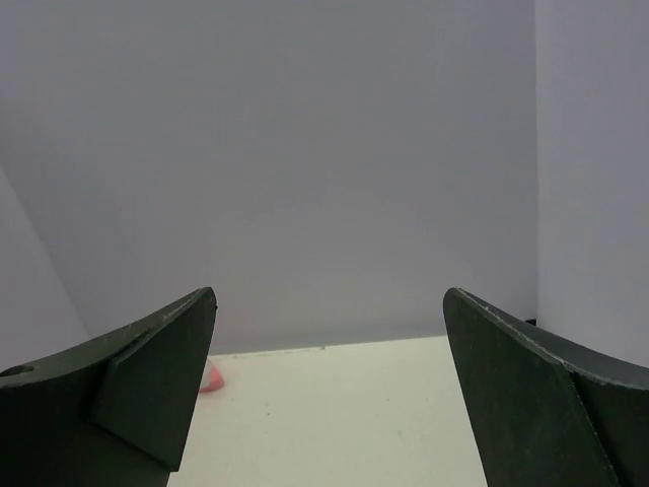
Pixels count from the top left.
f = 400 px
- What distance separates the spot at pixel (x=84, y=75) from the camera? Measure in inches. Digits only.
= 32
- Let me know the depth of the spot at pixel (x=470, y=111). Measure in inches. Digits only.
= 29
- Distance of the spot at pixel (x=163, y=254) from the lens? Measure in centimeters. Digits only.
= 97
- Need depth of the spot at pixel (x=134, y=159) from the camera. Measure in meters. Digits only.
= 0.87
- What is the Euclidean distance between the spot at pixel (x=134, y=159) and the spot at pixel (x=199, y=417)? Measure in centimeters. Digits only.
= 58
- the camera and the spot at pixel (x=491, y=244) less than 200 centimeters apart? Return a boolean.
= true
